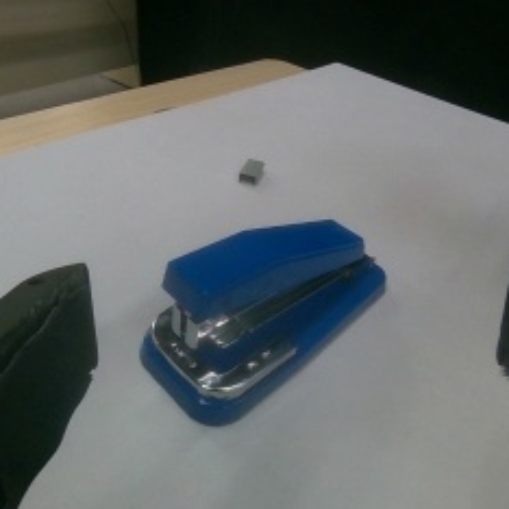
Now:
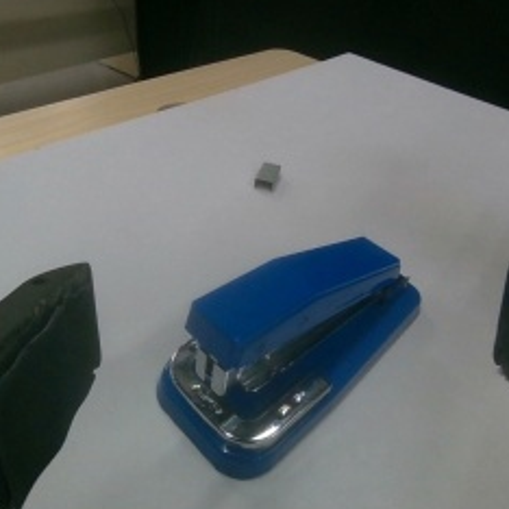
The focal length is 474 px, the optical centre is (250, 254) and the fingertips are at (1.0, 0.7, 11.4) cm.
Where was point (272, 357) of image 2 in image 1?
[242, 318]
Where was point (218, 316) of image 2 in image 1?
[190, 273]
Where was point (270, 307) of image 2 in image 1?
[237, 269]
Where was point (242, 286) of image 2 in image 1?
[213, 249]
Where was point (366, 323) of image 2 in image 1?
[332, 295]
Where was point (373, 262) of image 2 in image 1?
[337, 239]
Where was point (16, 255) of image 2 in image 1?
[15, 240]
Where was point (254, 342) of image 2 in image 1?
[220, 295]
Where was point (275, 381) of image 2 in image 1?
[243, 340]
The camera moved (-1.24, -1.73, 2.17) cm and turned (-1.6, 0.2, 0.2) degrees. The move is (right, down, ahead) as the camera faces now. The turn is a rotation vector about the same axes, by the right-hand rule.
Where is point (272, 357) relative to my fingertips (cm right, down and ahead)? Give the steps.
Match in image 1: (242, 318)
Lens distortion: small
With the camera's turn undone = (242, 318) rotated by (1.6, -0.2, -0.2) degrees = (241, 305)
Disparity in y = 305 − 357 = -52 px
Pixels from centre = 305 − 254 = 51 px
Depth = (focal length × move down − pixels from centre × move ahead) / disparity = (474 × (-1.73) − 51 × 2.17) / (-52) = (-820.02 − 110.67) / (-52) = -930.69 / (-52) = 17.9 cm
Right of the camera = (x − centre x) × depth / focal length = (272 − 250) × 17.9 / 474 = 0.8 cm
Down from the camera = (y − centre y) × depth / focal length = (357 − 254) × 17.9 / 474 = 3.9 cm
From the fingertips = (right, down, depth) − fingertips = (0.8, 3.9, 17.9) − (1.0, 0.7, 11.4) = (-0.2, 3.2, 6.5) cm
Between the fingers? no
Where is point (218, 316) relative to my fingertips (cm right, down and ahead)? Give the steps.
Match in image 1: (190, 273)
Lens distortion: small
With the camera's turn undone = (190, 273) rotated by (1.6, -0.2, -0.2) degrees = (188, 260)
Disparity in y = 260 − 316 = -56 px
Pixels from centre = 260 − 254 = 6 px
Depth = (focal length × move down − pixels from centre × move ahead) / disparity = (474 × (-1.73) − 6 × 2.17) / (-56) = (-820.02 − 13.02) / (-56) = -833.04 / (-56) = 14.9 cm
Right of the camera = (x − centre x) × depth / focal length = (218 − 250) × 14.9 / 474 = -1.0 cm
Down from the camera = (y − centre y) × depth / focal length = (316 − 254) × 14.9 / 474 = 1.9 cm
From the fingertips = (right, down, depth) − fingertips = (-1.0, 1.9, 14.9) − (1.0, 0.7, 11.4) = (-2.0, 1.2, 3.5) cm
Between the fingers? no
